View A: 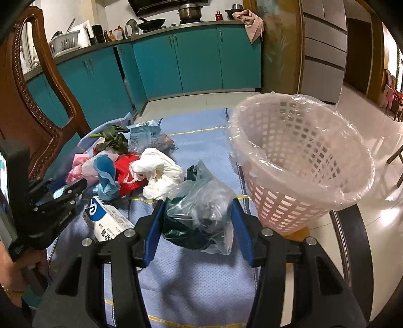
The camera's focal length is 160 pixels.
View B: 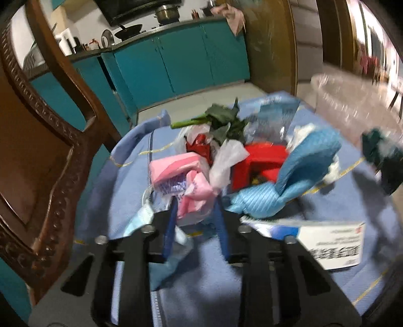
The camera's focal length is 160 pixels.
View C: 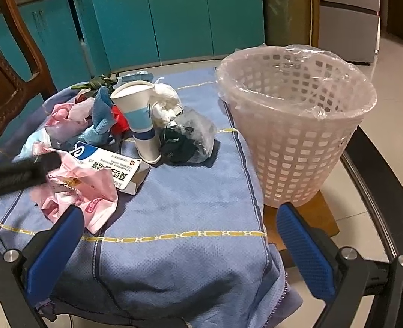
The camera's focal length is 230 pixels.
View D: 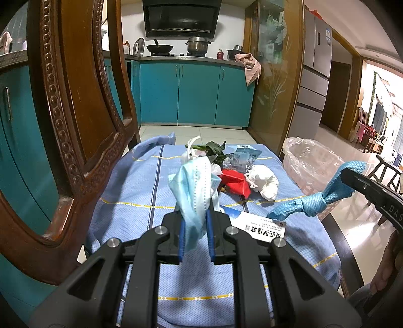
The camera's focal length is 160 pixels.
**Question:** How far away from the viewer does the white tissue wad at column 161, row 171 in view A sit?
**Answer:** 196 millimeters.

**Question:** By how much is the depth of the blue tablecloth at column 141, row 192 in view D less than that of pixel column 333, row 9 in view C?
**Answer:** 918 millimeters.

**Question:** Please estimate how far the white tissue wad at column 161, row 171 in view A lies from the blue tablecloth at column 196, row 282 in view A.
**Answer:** 139 millimeters.

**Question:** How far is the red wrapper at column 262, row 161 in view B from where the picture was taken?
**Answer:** 146 millimeters.

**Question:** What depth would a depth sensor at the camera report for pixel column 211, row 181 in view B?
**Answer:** 121 millimeters.

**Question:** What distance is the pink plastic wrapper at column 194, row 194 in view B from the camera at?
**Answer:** 108 millimeters.

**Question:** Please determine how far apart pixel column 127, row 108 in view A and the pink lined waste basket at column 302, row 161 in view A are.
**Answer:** 1314 millimeters.

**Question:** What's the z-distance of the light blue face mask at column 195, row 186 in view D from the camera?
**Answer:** 100 millimeters.

